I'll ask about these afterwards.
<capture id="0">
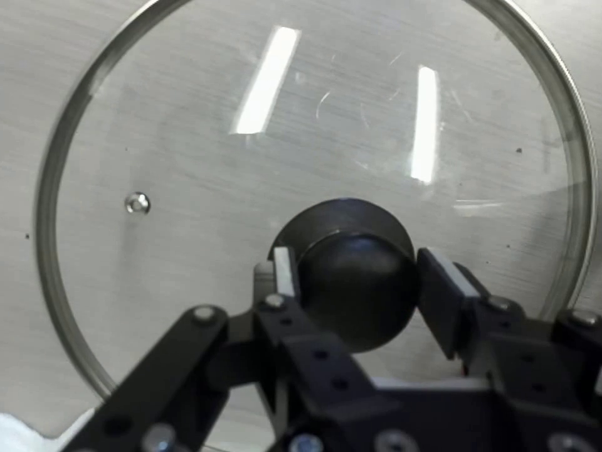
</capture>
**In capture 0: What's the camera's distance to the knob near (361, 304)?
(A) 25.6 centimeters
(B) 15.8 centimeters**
(B)

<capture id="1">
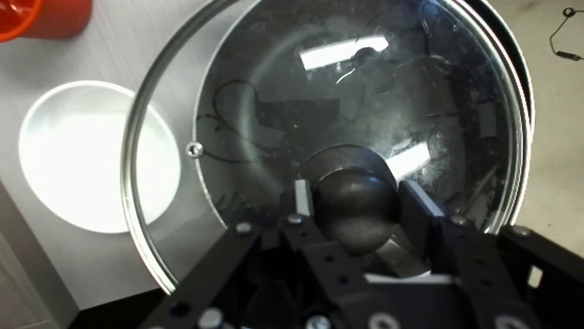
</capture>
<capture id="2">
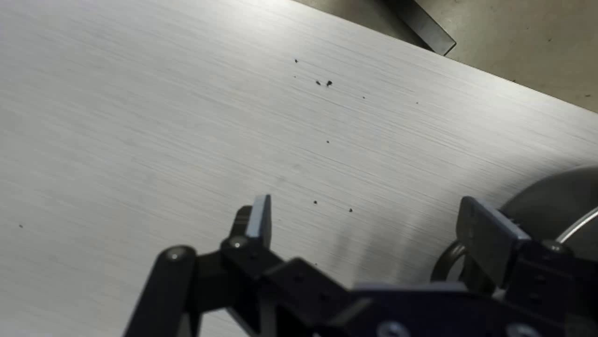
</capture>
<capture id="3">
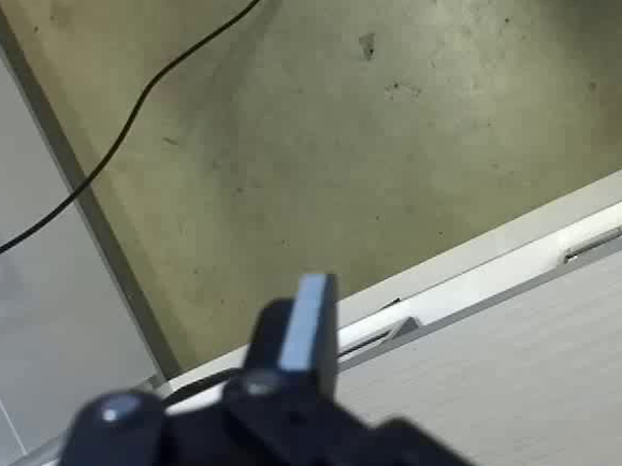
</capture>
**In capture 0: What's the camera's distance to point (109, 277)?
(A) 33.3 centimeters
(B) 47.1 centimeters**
(A)

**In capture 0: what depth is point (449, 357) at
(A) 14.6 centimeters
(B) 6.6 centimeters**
(A)

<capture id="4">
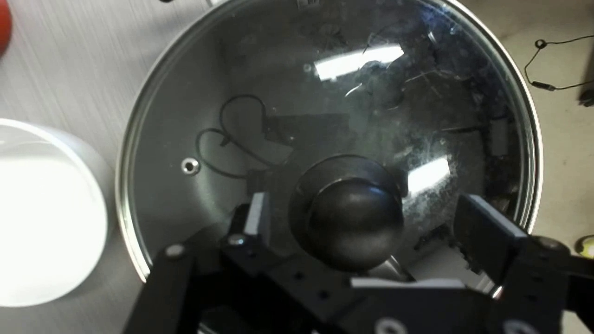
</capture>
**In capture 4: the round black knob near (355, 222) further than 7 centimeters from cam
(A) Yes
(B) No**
(A)

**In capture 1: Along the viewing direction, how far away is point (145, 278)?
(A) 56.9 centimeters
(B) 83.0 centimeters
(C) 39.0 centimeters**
(C)

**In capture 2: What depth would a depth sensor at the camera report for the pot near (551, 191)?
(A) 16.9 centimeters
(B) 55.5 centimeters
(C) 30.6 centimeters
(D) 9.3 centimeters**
(C)

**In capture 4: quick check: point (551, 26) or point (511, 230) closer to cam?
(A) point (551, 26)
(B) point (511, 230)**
(B)

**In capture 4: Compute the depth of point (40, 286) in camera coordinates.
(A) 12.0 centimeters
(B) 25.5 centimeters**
(B)

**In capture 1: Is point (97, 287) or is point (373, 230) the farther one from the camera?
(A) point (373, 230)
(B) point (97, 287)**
(B)

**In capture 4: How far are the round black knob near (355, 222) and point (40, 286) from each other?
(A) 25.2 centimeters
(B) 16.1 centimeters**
(A)

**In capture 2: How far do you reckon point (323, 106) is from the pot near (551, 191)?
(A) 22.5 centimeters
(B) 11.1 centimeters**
(A)

